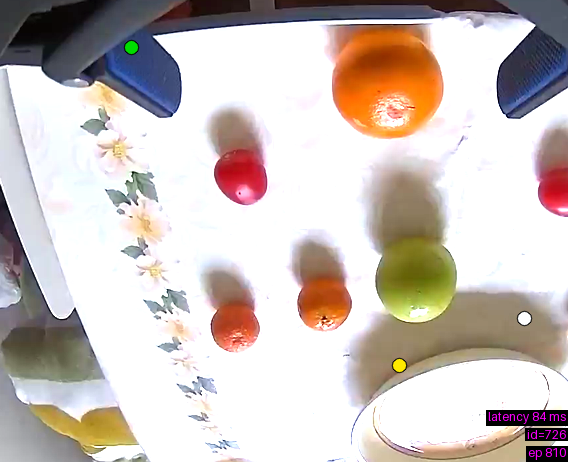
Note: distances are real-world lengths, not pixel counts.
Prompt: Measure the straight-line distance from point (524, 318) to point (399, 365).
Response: 0.106 metres.

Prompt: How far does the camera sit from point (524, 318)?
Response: 0.343 metres.

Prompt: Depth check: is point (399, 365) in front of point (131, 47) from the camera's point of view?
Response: No.

